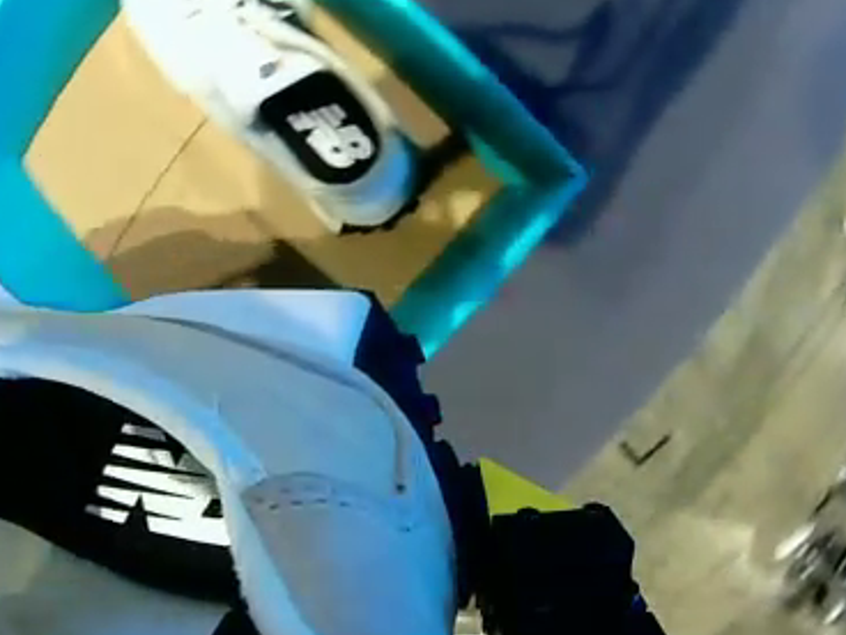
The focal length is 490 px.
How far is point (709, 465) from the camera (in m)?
1.37
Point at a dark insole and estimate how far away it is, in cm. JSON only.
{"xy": [322, 125], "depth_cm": 24.5}
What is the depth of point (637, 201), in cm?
38.3
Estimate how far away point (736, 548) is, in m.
1.48
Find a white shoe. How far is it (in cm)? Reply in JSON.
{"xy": [210, 12], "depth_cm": 23.8}
